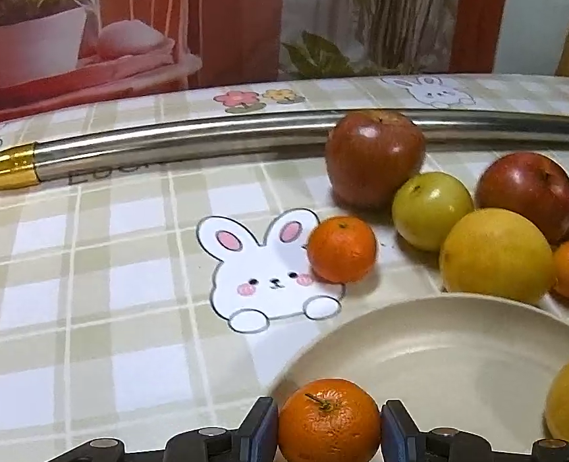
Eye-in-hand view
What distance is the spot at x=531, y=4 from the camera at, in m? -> 0.932
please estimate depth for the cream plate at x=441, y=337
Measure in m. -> 0.218
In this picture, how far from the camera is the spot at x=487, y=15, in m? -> 0.719
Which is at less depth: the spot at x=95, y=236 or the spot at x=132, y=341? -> spot at x=132, y=341
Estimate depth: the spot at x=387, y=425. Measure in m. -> 0.127
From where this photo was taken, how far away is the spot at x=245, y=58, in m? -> 0.668
